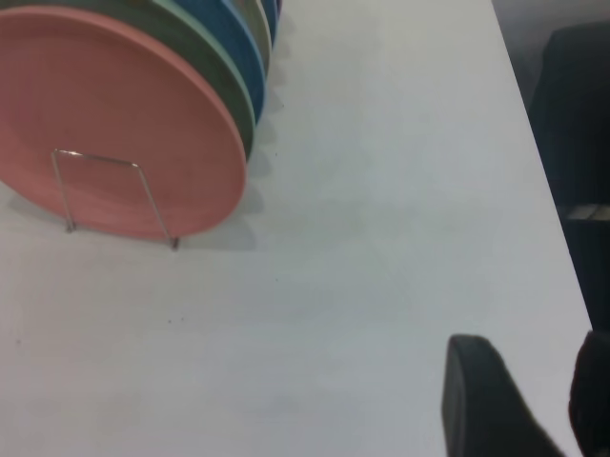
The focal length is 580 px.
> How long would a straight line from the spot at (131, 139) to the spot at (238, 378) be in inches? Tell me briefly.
About 7.3 inches apart.
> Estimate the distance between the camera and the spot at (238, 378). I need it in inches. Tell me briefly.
Roughly 16.5 inches from the viewpoint.
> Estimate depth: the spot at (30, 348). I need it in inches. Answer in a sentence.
I'd say 16.4 inches.
